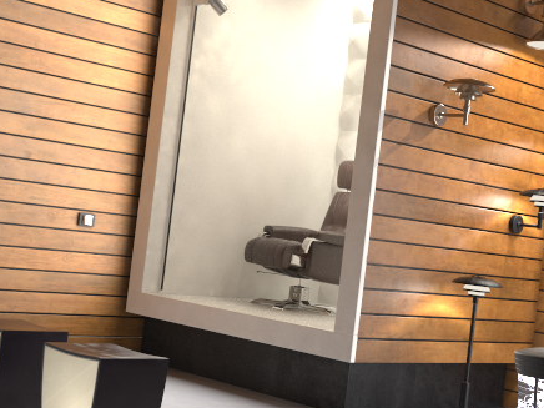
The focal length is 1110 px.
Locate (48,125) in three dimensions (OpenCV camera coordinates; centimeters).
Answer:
(-138, -48, 685)

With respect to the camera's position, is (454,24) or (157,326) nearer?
(454,24)

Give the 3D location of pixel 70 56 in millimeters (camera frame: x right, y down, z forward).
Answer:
(-1258, -919, 6940)

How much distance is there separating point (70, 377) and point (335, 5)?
14.4 feet

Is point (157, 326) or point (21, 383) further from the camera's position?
point (157, 326)

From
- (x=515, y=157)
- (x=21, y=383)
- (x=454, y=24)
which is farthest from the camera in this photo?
(x=515, y=157)

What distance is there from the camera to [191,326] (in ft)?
22.3

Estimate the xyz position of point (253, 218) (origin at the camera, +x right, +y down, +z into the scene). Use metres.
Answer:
(-0.13, 0.11, 7.84)

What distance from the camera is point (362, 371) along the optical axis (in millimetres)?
6182

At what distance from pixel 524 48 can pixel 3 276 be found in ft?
11.4

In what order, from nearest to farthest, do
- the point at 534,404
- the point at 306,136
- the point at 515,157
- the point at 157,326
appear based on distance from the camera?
1. the point at 534,404
2. the point at 515,157
3. the point at 157,326
4. the point at 306,136

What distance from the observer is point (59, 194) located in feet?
22.8

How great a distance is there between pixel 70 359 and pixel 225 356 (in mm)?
2207

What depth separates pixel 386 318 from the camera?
6025 mm

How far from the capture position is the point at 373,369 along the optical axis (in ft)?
20.5

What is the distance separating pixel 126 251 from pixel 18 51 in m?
1.50

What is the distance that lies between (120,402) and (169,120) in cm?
313

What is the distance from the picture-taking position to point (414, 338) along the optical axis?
20.4 ft

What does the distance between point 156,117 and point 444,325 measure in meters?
2.34

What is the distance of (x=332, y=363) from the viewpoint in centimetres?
620

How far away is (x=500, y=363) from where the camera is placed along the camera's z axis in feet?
23.3

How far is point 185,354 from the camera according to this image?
712 centimetres

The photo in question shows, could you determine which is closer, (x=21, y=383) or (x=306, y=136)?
(x=21, y=383)
